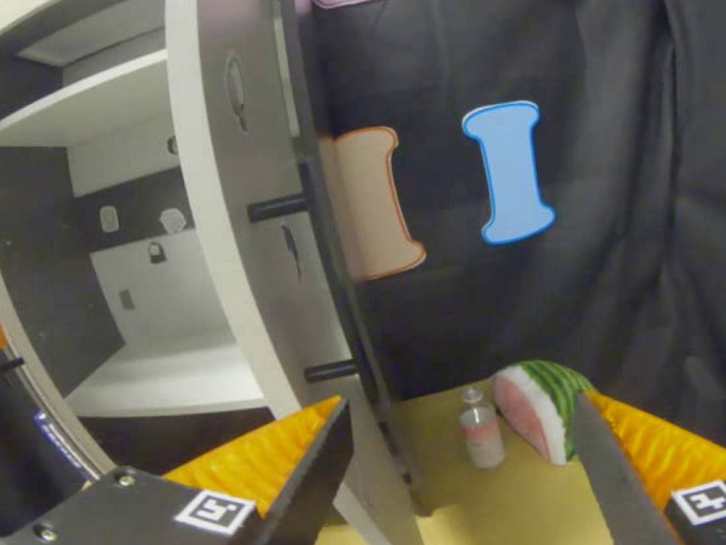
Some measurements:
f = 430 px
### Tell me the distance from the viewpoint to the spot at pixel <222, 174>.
16.0 cm

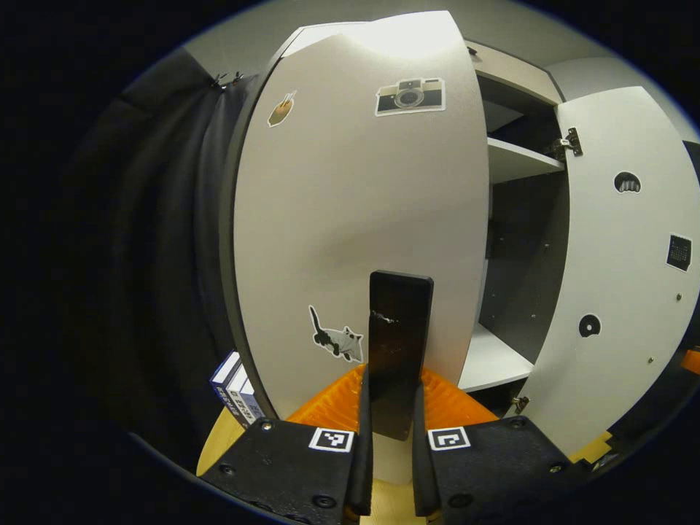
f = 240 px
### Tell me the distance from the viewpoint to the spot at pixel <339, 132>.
12.1 cm

